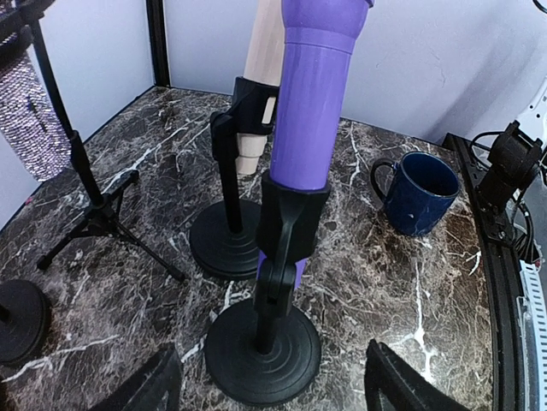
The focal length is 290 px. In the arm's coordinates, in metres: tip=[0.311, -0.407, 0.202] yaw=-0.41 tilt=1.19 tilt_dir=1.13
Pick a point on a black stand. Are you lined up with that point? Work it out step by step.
Black stand: pixel (223, 246)
Going straight down, the gripper lands at: (260, 407)
Offset right in the picture: about -0.042 m
Offset up in the picture: about 0.167 m
Picture right, in the arm's axes = (cos(yaw), sin(yaw)) = (cos(-0.41), sin(-0.41)) = (0.917, -0.399)
Picture up, in the arm's axes = (-sin(yaw), cos(yaw)) = (0.399, 0.917)
Move = offset right * picture right + offset up * picture up = -0.042 * (0.917, -0.399) + 0.167 * (0.399, 0.917) = (0.028, 0.170) m
Target = tip + move = (0.311, -0.407) + (0.028, 0.170) = (0.339, -0.237) m
Length of the move = sqrt(0.028^2 + 0.170^2) = 0.172 m
Lined up (within 0.02 m)? 0.172 >= 0.02, so no
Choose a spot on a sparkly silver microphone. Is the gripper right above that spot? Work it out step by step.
Sparkly silver microphone: pixel (31, 128)
Going straight down, the gripper lands at: (260, 407)
Offset right in the picture: about -0.145 m
Offset up in the picture: about 0.100 m
Picture right, in the arm's axes = (cos(yaw), sin(yaw)) = (cos(-0.41), sin(-0.41)) = (0.917, -0.399)
Picture up, in the arm's axes = (-sin(yaw), cos(yaw)) = (0.399, 0.917)
Move = offset right * picture right + offset up * picture up = -0.145 * (0.917, -0.399) + 0.100 * (0.399, 0.917) = (-0.093, 0.150) m
Target = tip + move = (0.311, -0.407) + (-0.093, 0.150) = (0.218, -0.257) m
Length of the move = sqrt((-0.093)^2 + 0.150^2) = 0.176 m
Lined up (within 0.02 m)? 0.176 >= 0.02, so no
